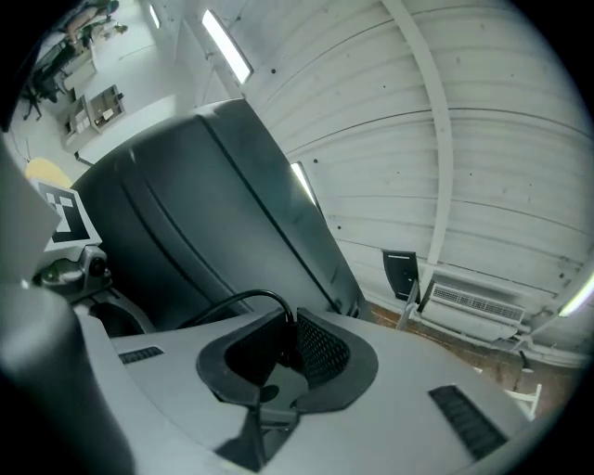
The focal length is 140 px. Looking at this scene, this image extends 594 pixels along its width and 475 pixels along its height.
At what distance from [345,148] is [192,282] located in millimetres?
1578

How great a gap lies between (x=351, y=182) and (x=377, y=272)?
4.842 ft

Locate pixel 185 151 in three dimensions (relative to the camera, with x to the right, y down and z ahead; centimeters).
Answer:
(-15.0, -12.1, 14.4)

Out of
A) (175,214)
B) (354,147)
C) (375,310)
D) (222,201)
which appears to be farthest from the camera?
(375,310)

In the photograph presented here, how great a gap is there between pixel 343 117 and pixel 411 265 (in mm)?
1373

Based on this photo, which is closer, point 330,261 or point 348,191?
point 330,261

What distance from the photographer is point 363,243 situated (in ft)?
6.301

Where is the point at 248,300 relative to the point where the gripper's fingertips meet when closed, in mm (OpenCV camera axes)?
(-59, 31, 78)

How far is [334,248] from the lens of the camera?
327 millimetres

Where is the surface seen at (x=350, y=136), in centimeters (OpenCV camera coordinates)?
(52.0, -97.9, 110.3)

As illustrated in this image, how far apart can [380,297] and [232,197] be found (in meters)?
2.872

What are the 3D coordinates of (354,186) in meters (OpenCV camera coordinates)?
(0.659, -0.601, 1.454)

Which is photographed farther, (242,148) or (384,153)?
(384,153)

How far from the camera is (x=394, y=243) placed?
151.3 centimetres

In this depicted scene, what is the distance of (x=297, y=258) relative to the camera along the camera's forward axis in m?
0.241

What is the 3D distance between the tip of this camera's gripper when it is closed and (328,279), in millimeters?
196

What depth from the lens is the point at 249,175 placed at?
0.648 feet

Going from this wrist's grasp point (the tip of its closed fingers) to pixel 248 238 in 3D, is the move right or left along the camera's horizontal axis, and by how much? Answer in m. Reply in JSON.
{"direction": "left", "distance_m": 0.059}

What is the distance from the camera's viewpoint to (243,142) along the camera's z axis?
0.652ft

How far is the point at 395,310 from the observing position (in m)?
1.860

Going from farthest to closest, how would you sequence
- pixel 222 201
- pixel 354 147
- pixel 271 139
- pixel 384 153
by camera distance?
pixel 354 147 → pixel 384 153 → pixel 271 139 → pixel 222 201

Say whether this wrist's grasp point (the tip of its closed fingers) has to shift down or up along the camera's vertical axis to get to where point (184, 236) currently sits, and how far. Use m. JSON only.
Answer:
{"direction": "up", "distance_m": 0.058}

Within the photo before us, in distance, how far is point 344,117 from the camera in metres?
0.999

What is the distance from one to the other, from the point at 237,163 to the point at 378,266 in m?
2.299

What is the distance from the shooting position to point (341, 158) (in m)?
1.328

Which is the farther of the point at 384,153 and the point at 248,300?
the point at 384,153

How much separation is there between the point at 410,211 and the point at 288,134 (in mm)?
1665
